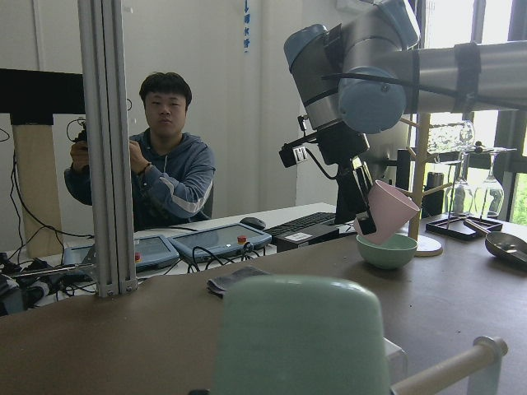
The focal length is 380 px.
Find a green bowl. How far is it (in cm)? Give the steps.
Location: (392, 254)
Endpoints: (359, 252), (415, 250)
Apparent span = sqrt((415 - 359)**2 + (252 - 250)**2) = 56 px
True span ~ 11.6 cm
Distance from the camera = focal length * true span / apparent span = 380 * 11.6 / 56 = 78.7 cm
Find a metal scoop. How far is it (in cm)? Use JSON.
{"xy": [506, 246], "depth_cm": 94.6}
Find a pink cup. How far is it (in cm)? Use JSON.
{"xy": [392, 209], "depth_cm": 59.2}
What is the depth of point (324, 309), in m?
0.09
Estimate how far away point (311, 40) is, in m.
0.58
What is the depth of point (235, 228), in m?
1.39
